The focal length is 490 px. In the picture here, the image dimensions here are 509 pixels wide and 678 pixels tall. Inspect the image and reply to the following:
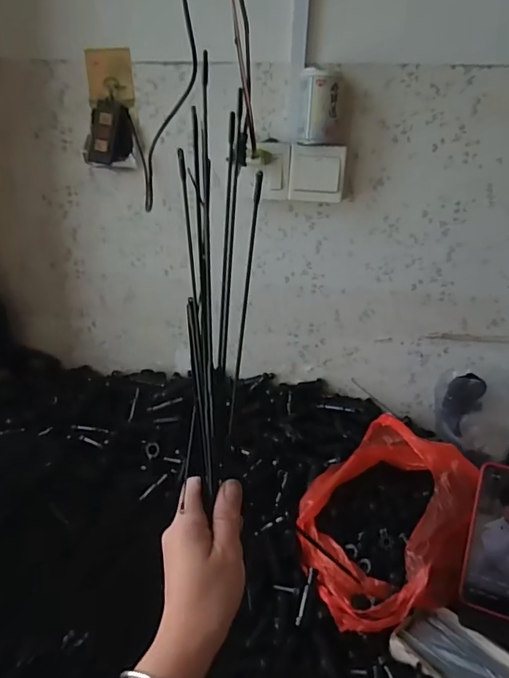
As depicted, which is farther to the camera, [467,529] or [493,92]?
[493,92]

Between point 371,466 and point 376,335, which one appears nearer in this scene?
point 371,466

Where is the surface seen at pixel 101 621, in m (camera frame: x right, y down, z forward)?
(-0.167, 0.308, 0.531)

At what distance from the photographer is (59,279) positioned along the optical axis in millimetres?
929

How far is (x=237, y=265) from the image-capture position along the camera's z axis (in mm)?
878

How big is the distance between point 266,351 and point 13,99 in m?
0.616

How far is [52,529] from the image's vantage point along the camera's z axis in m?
0.594

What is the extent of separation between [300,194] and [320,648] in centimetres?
62.6

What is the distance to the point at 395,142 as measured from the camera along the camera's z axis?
776 millimetres

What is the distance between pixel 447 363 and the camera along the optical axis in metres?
0.902

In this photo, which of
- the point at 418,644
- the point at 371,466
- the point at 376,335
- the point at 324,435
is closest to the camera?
the point at 418,644

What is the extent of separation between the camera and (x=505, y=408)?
78.2 centimetres

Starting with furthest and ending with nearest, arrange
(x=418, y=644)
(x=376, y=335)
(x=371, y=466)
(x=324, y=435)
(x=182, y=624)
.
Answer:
(x=376, y=335) > (x=324, y=435) > (x=371, y=466) > (x=418, y=644) > (x=182, y=624)

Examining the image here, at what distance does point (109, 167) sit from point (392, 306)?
1.804ft

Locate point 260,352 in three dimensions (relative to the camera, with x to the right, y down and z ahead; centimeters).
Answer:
(1.1, 2.6, 93.9)

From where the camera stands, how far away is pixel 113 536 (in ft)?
2.021

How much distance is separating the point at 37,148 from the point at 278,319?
521 millimetres

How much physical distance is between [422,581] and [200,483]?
34.0 cm

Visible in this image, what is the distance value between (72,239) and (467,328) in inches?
29.09

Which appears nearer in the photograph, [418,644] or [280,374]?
[418,644]

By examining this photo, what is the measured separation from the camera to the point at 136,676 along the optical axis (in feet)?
1.001

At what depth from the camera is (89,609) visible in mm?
537

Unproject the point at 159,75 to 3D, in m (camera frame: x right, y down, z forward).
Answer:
(-0.158, -0.438, 0.806)
